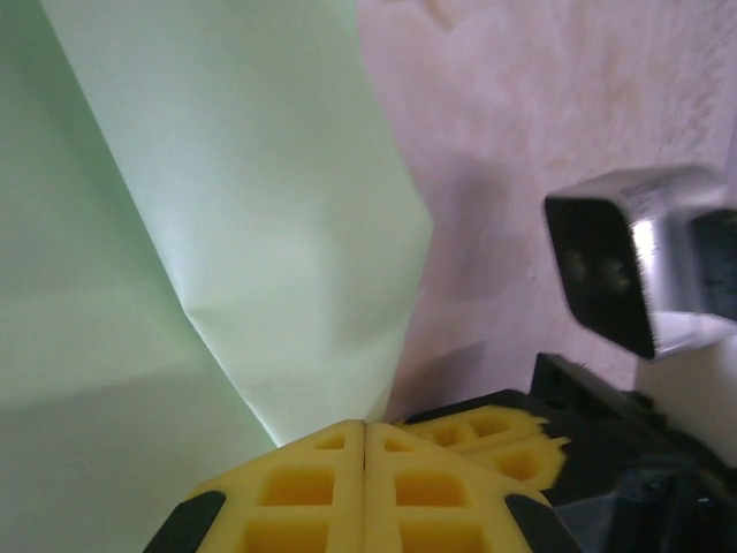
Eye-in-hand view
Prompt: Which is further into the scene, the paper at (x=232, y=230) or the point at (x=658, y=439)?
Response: The point at (x=658, y=439) is the more distant one.

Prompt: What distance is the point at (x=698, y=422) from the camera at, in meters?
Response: That's 0.115 m.

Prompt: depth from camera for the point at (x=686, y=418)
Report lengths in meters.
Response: Close to 0.118 m.

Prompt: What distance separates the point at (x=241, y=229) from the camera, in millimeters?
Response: Around 77 mm.

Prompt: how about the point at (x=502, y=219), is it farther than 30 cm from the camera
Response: No.

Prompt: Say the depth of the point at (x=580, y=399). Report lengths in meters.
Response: Roughly 0.136 m from the viewpoint.

